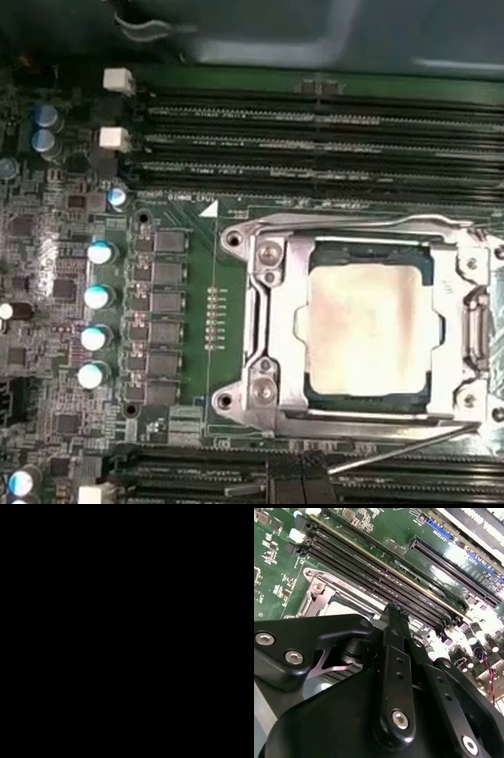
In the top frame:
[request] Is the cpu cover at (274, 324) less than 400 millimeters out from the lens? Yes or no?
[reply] Yes
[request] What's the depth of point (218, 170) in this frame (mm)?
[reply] 202 millimeters
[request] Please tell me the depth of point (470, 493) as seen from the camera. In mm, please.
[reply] 188 millimeters
